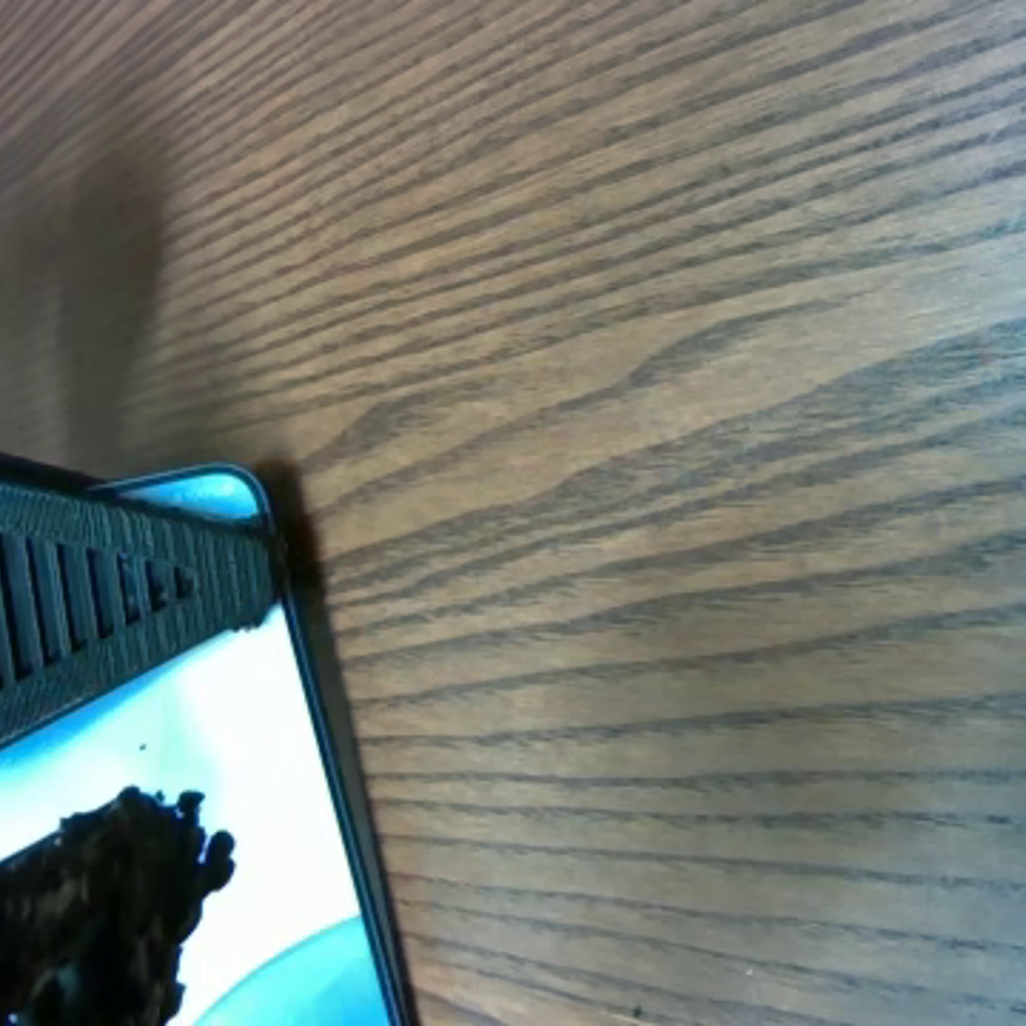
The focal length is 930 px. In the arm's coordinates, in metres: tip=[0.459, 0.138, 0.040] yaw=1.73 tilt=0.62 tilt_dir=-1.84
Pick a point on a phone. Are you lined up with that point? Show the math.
Phone: at (215, 728)
Where the gripper would land if it went straight down: (835, 696)
Offset right in the picture: about -0.148 m
Offset up in the picture: about -0.038 m
Picture right, in the arm's axes = (cos(yaw), sin(yaw)) = (cos(1.73), sin(1.73)) = (-0.159, 0.987)
Picture up, in the arm's axes = (-sin(yaw), cos(yaw)) = (-0.987, -0.159)
Move = offset right * picture right + offset up * picture up = -0.148 * (-0.159, 0.987) + (-0.038) * (-0.987, -0.159) = (0.061, -0.140) m
Goal = tip + move = (0.459, 0.138) + (0.061, -0.140) = (0.520, -0.002) m
Distance to move = sqrt(0.061^2 + (-0.140)^2) = 0.153 m
Lined up (within 0.02 m)? 0.153 >= 0.02, so no
